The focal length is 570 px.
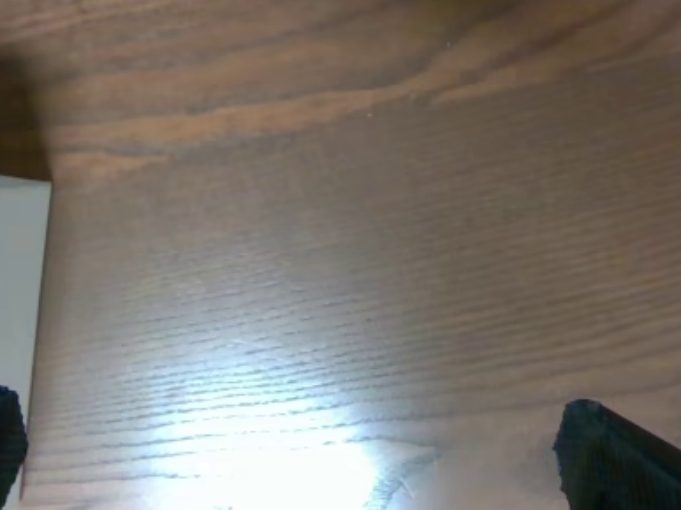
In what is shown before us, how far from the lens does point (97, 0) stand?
0.279 meters

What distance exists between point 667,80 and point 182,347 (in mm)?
280

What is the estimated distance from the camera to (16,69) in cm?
28.3

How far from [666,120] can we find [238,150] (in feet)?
0.696

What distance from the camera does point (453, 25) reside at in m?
0.284

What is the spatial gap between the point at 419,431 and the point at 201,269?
14.4 cm

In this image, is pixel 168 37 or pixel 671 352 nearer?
pixel 168 37

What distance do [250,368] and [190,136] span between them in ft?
0.418

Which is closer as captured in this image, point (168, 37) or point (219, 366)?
point (168, 37)

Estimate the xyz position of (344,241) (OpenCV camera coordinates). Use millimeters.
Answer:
(1, -7, 298)

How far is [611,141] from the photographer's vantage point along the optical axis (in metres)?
0.293

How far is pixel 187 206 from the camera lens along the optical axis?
294 mm

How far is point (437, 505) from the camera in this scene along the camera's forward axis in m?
0.319

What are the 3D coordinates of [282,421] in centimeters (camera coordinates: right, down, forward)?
(-3.2, 9.0, 31.1)

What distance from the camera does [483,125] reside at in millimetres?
291

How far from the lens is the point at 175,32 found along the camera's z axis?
28.2cm

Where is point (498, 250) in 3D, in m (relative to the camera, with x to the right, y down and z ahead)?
(0.080, -0.003, 0.300)

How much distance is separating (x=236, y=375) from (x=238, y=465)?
0.167 feet

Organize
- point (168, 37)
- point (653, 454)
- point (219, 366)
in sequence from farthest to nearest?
point (219, 366)
point (168, 37)
point (653, 454)

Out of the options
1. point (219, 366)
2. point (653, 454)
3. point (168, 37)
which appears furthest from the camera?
point (219, 366)

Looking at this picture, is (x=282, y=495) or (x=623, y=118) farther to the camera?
(x=282, y=495)

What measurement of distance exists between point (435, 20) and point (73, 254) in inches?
8.84

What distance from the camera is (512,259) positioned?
0.986ft
